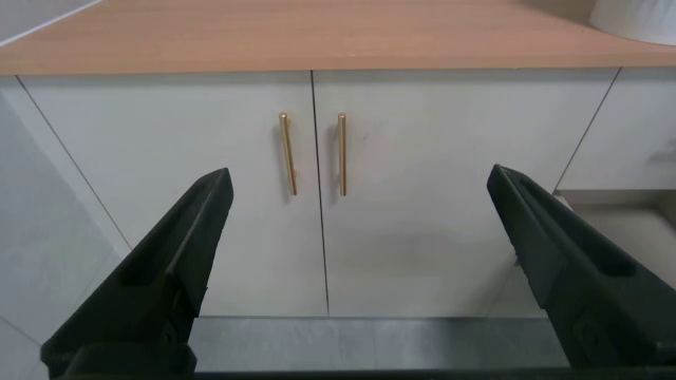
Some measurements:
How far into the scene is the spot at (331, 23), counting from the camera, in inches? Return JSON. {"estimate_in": 19.9}
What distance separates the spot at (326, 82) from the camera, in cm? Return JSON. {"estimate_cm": 43.5}
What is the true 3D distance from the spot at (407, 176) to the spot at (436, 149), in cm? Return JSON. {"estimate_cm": 6.5}
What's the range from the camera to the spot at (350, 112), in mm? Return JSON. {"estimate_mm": 465}
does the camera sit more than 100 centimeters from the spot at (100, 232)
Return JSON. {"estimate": false}
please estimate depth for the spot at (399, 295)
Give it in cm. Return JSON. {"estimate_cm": 80.2}
